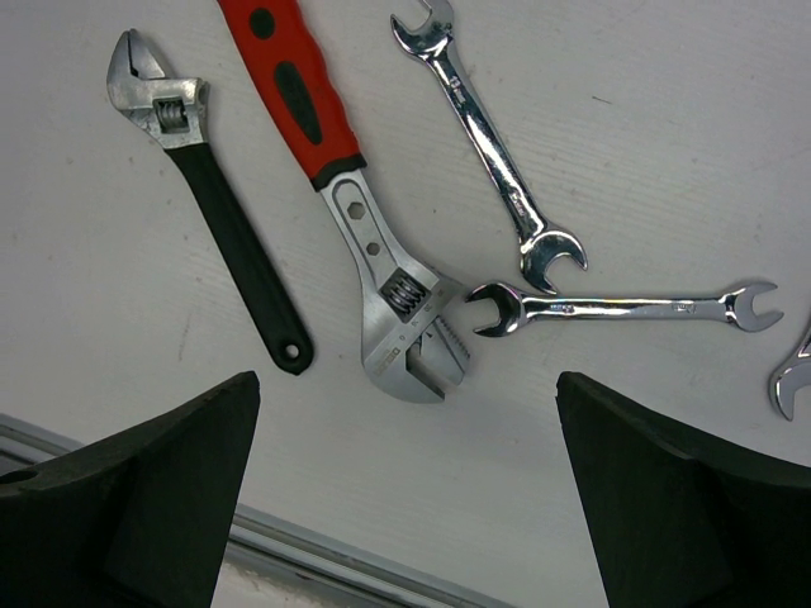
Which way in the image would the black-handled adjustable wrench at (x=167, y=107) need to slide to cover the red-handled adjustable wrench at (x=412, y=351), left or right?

right

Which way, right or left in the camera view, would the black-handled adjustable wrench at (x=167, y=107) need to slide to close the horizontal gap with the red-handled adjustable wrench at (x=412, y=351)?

right

